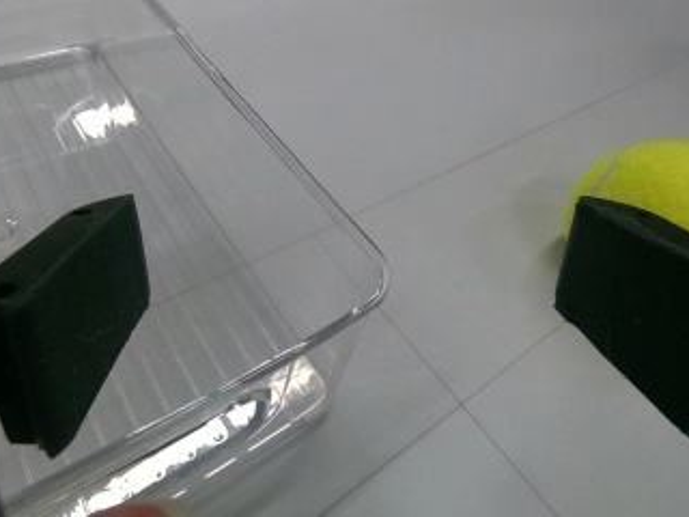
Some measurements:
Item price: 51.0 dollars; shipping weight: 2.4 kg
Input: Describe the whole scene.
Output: A clear plastic container with a ridged bottom sits on a light grey surface marked with thin straight lines. A bright yellow-green tennis ball rests to the right, partly hidden by one of the dark gripper fingers. The two gripper fingers come in from the left and right sides, and a small blurry orange-pink shape shows at the bottom edge.
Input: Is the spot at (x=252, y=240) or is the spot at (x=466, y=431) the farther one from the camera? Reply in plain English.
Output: Measured from the camera, the farther of the spot at (x=252, y=240) and the spot at (x=466, y=431) is the spot at (x=252, y=240).
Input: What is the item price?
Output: The item price is 51.0 dollars.
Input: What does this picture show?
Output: It shows a clear plastic container and a tennis ball on a light grey surface, seen between two dark gripper fingers.
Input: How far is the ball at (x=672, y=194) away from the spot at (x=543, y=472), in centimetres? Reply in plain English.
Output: The distance separating the ball at (x=672, y=194) and the spot at (x=543, y=472) is roughly 10.7 centimetres.
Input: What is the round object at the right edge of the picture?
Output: A tennis ball
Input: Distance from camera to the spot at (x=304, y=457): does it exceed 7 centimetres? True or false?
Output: true
